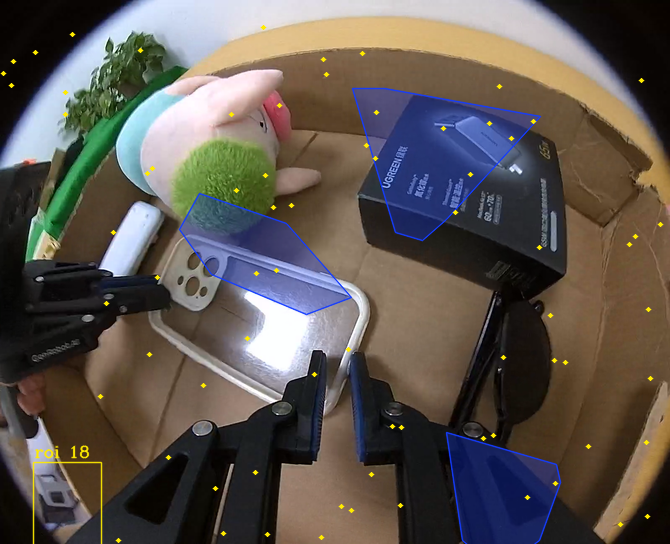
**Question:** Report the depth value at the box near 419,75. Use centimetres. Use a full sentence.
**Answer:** Measured from the camera, the box near 419,75 is 12.8 cm away.

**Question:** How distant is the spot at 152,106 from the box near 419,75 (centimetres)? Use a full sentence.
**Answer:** The box near 419,75 and the spot at 152,106 sit about 19.5 cm from each other.

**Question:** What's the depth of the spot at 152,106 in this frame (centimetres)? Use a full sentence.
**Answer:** From where the picture was taken, the spot at 152,106 is about 11.8 cm away.

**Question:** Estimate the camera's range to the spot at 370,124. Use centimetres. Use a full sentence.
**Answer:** In camera coordinates, the spot at 370,124 has a depth of 18.4 cm.

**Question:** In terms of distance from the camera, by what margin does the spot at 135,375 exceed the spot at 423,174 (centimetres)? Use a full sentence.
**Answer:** The spot at 135,375 is more remote from the camera than the spot at 423,174 by 5.6 cm.

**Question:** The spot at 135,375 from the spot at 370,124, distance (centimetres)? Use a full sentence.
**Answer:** As the crow flies, the spot at 135,375 to the spot at 370,124 is 29.4 cm.

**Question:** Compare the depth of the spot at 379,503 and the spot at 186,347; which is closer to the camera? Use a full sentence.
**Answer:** Looking at the spot at 379,503 and the spot at 186,347, the camera sits closer to the spot at 379,503.

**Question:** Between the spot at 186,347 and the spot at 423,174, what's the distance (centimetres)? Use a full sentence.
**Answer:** Taking depth into account, the spot at 186,347 and the spot at 423,174 are 17.9 cm apart.

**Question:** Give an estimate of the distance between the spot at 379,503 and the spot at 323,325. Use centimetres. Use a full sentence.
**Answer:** In the real scene, the spot at 379,503 and the spot at 323,325 are separated by 11.2 cm, point to point.

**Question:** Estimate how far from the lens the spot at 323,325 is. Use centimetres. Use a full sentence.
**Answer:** The spot at 323,325 has a depth from the camera of 14.4 cm.

